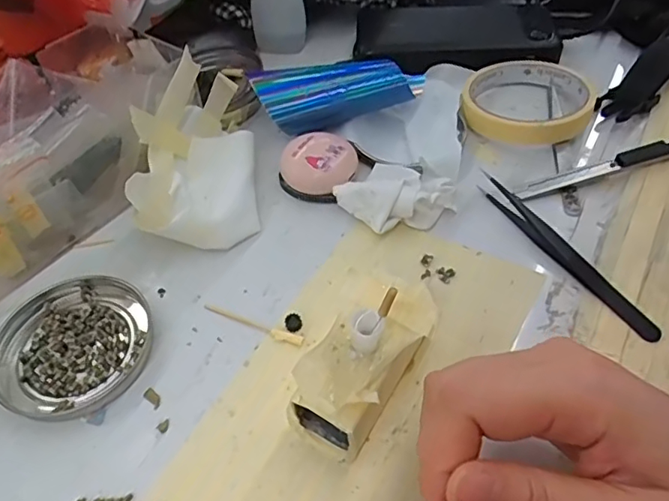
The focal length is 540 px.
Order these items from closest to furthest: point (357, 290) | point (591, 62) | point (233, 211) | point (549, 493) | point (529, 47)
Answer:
1. point (549, 493)
2. point (357, 290)
3. point (233, 211)
4. point (529, 47)
5. point (591, 62)

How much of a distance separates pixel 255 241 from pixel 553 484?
0.210 metres

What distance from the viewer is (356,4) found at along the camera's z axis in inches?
18.35

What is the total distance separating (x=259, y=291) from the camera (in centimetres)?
30.2

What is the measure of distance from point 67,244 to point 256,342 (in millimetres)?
141

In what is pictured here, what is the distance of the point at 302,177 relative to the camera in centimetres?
33.8

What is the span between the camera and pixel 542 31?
415 millimetres

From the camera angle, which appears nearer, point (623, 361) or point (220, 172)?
point (623, 361)

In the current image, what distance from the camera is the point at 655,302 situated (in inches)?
11.15

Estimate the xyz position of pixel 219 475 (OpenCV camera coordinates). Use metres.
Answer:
(-0.051, 0.099, 0.239)

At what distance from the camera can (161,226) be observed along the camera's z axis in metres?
0.303

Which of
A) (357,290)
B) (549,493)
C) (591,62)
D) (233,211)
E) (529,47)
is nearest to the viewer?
(549,493)

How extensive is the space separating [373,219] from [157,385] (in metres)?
0.149

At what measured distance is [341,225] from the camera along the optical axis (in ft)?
1.081

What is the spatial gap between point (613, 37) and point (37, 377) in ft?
1.596

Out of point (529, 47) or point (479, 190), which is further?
point (529, 47)

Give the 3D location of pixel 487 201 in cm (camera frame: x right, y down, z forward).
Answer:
(9.5, -3.1, 33.9)

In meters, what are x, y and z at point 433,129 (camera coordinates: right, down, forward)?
(0.069, -0.084, 0.376)

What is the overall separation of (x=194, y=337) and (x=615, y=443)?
0.653 ft

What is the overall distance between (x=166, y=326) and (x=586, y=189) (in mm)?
262

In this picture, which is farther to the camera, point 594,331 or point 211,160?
point 211,160

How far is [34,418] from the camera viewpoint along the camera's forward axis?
0.839 feet

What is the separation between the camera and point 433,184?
33.1 cm
